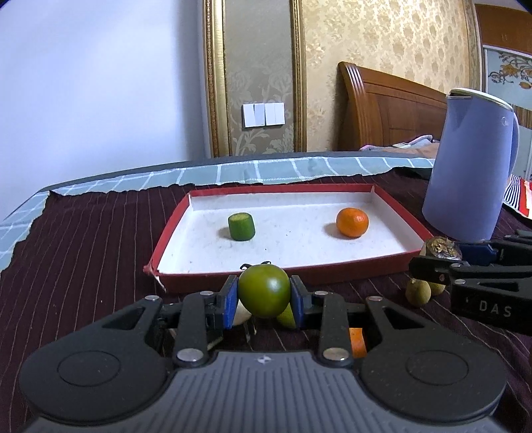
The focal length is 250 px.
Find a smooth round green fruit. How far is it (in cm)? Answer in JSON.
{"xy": [263, 284], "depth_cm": 13.3}
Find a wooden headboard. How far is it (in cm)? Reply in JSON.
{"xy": [388, 110], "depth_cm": 110.8}
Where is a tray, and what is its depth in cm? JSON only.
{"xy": [298, 236], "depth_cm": 32.6}
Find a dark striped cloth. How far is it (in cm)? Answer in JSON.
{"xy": [76, 269], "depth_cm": 26.7}
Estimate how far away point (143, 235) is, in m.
0.34
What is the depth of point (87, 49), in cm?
57.5
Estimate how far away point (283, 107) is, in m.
0.92
